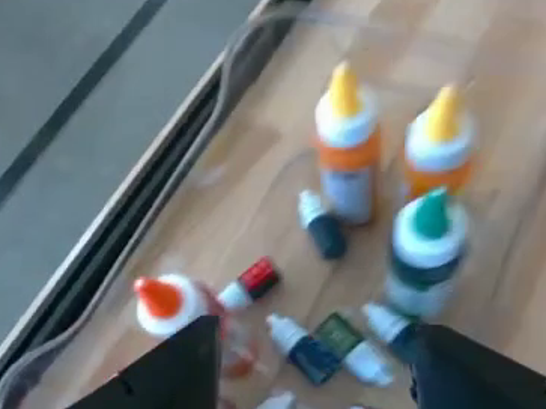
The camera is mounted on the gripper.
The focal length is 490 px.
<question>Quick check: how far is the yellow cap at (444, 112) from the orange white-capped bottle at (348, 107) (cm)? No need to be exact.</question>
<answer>4cm</answer>
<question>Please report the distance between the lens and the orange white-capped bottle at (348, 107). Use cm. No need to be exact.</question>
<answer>23cm</answer>
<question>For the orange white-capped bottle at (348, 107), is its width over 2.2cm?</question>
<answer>Yes</answer>
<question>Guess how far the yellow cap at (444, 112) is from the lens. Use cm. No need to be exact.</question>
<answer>22cm</answer>
